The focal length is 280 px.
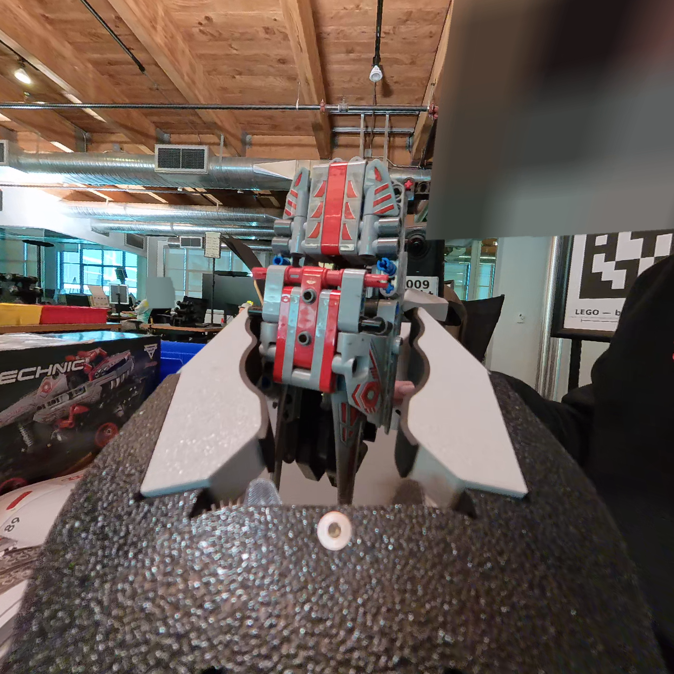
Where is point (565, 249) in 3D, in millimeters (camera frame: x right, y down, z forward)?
(537, -207, 666)

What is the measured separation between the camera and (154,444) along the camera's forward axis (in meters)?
0.069

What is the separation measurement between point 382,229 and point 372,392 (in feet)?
0.216

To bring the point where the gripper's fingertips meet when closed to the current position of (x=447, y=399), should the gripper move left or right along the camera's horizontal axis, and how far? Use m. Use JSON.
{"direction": "right", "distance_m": 0.032}

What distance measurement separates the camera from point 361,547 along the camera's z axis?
4.8cm

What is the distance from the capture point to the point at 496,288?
386.3 centimetres

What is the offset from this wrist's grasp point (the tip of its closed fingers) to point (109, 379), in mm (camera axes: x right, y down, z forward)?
(-274, 66, 188)

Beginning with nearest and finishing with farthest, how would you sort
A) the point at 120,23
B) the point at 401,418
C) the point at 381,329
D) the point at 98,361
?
the point at 401,418, the point at 381,329, the point at 98,361, the point at 120,23

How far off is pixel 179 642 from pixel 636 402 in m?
0.365

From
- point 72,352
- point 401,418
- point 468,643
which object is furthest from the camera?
point 72,352

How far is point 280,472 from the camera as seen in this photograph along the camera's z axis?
0.131 meters

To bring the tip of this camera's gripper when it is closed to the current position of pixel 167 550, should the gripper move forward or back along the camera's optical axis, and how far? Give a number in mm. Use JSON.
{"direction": "back", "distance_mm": 105}

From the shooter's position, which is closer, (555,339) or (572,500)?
(572,500)

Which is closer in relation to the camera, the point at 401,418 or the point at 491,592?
the point at 491,592

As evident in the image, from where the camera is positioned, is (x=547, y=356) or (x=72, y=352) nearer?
(x=72, y=352)

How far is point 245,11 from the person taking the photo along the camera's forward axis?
7.911ft

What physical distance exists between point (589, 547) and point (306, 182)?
140 millimetres

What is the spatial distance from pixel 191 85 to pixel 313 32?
4.285 feet

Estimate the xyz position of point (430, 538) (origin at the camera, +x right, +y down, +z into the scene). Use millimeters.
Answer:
(16, 35, 49)

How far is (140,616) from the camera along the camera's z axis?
1.60 inches

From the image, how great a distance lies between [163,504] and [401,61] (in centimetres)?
395.8

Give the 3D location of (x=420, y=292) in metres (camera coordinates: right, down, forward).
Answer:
(0.053, -0.028, 0.177)

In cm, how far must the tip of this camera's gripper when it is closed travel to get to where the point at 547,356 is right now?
418.9

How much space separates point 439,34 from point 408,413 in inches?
149.62

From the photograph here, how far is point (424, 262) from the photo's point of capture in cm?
28.0

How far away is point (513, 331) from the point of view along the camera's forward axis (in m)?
3.788

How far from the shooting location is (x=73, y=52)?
2.873m
